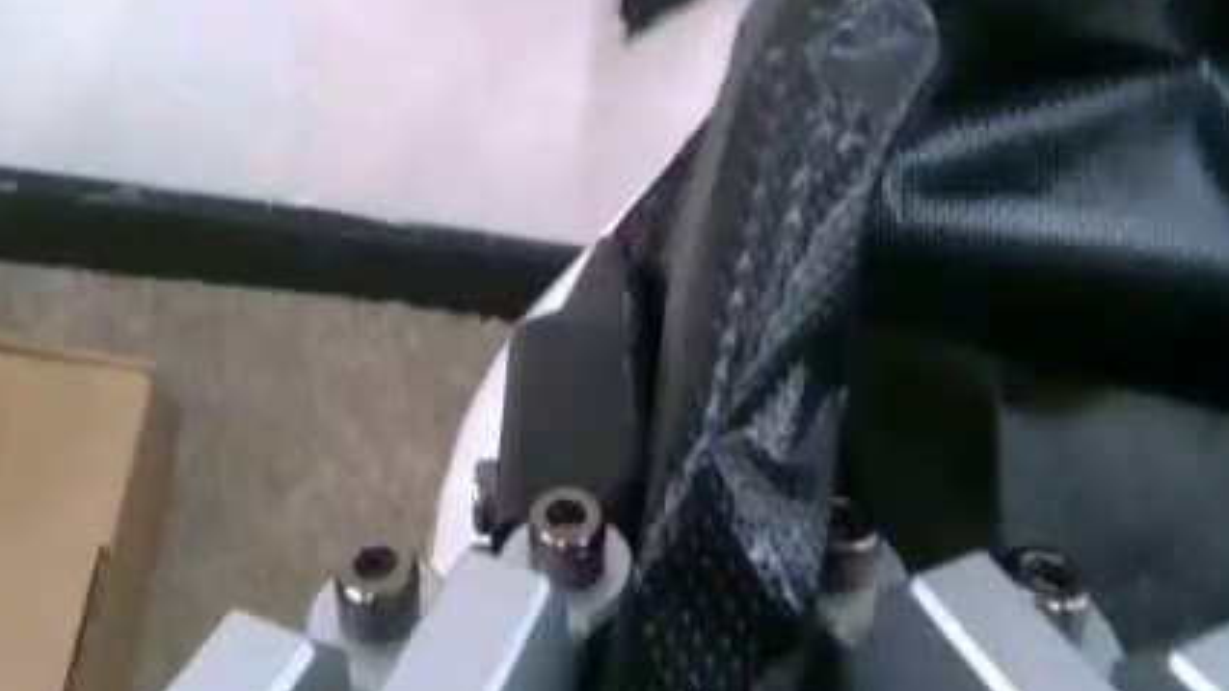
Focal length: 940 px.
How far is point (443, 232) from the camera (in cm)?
51.7
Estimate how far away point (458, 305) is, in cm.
54.7
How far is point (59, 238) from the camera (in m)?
0.495
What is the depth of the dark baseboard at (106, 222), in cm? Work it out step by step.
Actual span ~ 4.3 cm
Opposite edges: (101, 270), (111, 186)
Span in the image = sqrt((111 - 101)**2 + (270 - 186)**2) = 85 px
Depth = focal length * actual span / span in the image = 940 * 4.3 / 85 = 47.6 cm
